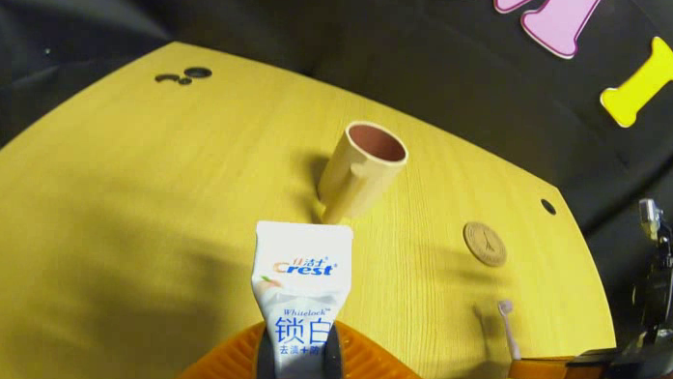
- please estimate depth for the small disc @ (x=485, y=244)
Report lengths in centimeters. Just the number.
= 43.9
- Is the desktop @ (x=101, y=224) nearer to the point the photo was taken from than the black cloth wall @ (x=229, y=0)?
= yes
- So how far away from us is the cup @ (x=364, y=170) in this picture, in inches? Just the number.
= 11.5
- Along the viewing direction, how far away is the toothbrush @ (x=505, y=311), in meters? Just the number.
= 0.314
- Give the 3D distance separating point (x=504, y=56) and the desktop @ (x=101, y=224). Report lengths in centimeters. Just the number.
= 68.1
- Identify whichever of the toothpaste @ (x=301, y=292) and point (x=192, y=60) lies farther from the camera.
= point (x=192, y=60)
